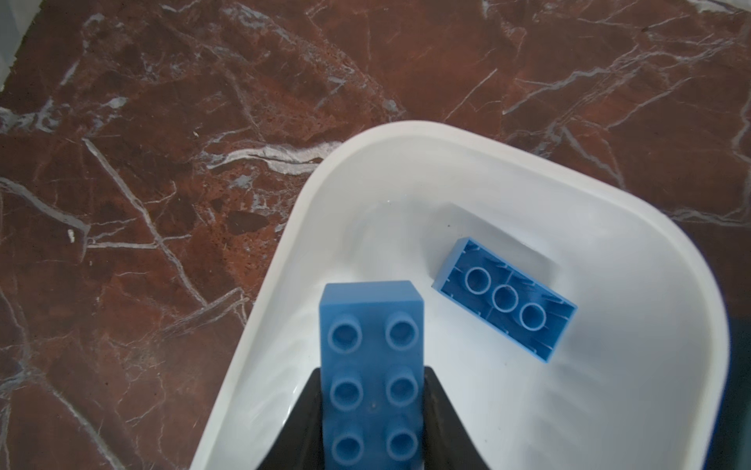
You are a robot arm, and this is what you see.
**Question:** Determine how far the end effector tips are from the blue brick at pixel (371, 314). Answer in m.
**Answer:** 0.034 m.

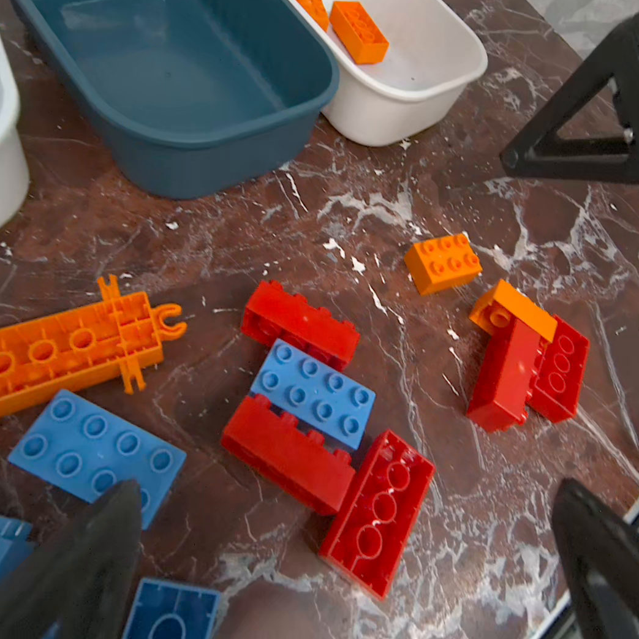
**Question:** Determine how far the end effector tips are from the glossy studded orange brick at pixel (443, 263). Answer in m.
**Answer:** 0.224 m.

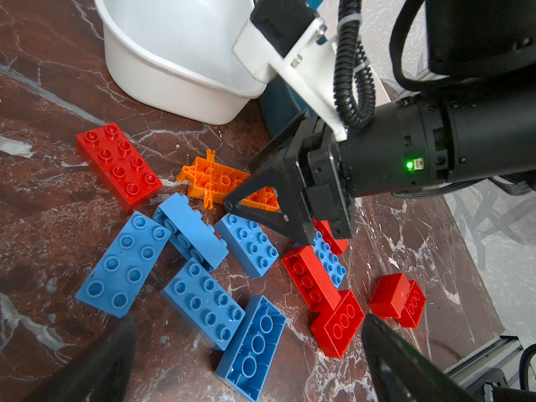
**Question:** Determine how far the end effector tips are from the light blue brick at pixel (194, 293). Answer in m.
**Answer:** 0.090 m.

